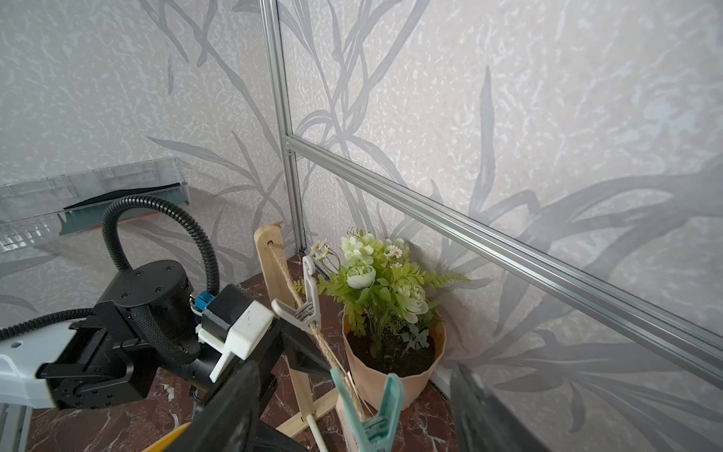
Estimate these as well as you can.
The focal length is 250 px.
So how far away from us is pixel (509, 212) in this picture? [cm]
37.1 centimeters
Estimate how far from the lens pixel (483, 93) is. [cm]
34.3 centimeters
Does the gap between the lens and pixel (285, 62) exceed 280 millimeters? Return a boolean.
True
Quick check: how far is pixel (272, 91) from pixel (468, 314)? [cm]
72.5 centimeters
